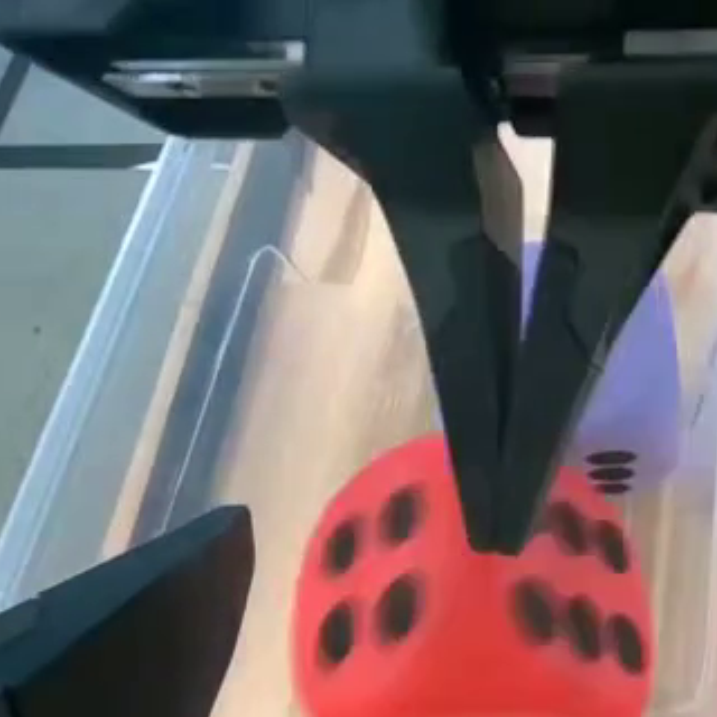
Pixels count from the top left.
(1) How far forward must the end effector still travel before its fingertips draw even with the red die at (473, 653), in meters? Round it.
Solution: 0.01 meters
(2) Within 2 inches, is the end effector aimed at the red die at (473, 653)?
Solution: yes
